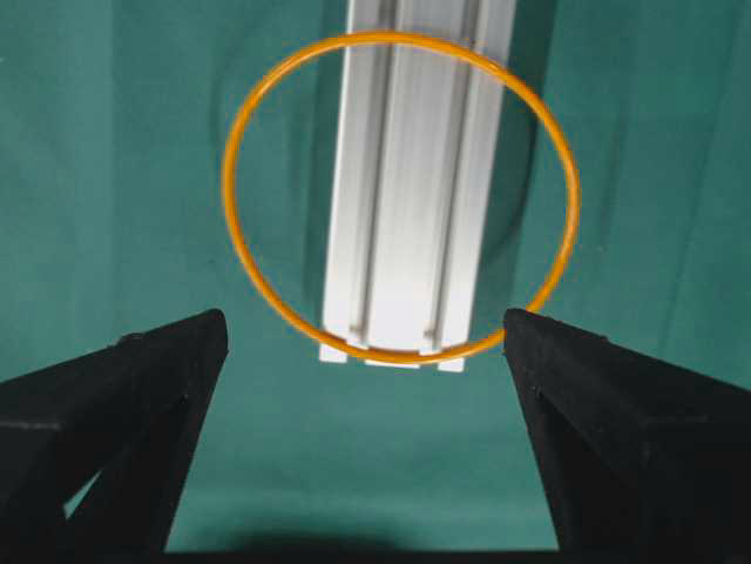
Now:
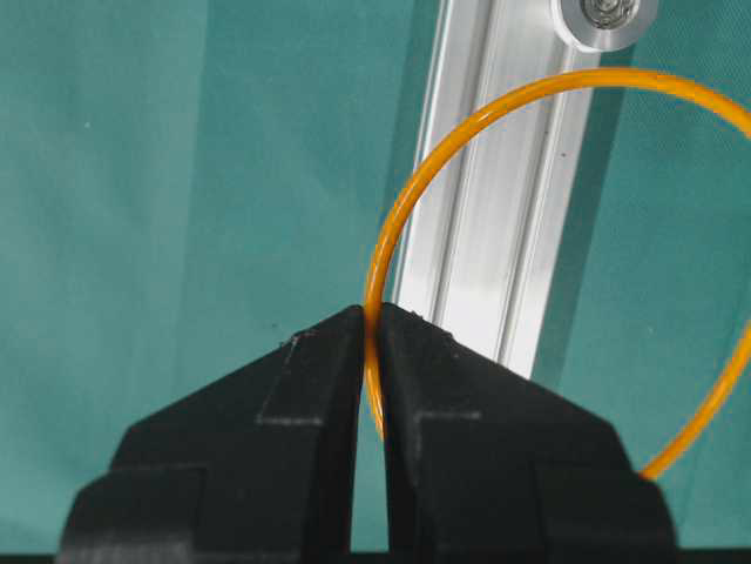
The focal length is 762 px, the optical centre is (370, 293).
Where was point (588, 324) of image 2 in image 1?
[536, 247]
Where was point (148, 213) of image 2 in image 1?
[74, 149]
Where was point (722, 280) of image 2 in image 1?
[672, 195]
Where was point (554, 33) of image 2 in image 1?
out of view
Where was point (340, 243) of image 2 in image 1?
[274, 172]
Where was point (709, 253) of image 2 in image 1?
[657, 167]
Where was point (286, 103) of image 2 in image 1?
[206, 27]
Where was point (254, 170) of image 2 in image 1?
[178, 100]
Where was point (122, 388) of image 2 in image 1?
[65, 331]
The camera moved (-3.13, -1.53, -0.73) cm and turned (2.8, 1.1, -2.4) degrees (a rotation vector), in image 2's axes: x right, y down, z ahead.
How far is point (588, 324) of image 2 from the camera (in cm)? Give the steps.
In image 1: (536, 247)
Lens distortion: small
With the camera's turn undone = (536, 247) rotated by (-2.8, -1.1, 2.4) degrees = (521, 291)
Disparity in x = 521 - 588 = -67 px
Pixels from centre = 521 - 370 = 151 px
Depth = (focal length * move right - pixels from centre * move ahead) / disparity = (762 * (-3.13) - 151 * (-0.73)) / (-67) = (-2385.06 - (-110.23)) / (-67) = -2274.83 / (-67) = 34.0 cm
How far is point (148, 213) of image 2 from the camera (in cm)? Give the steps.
In image 1: (74, 149)
Lens distortion: small
With the camera's turn undone = (74, 149) rotated by (-2.8, -1.1, 2.4) degrees = (65, 174)
Disparity in x = 65 - 148 = -83 px
Pixels from centre = 65 - 370 = -305 px
Depth = (focal length * move right - pixels from centre * move ahead) / disparity = (762 * (-3.13) - (-305) * (-0.73)) / (-83) = (-2385.06 - 222.65) / (-83) = -2607.71 / (-83) = 31.4 cm
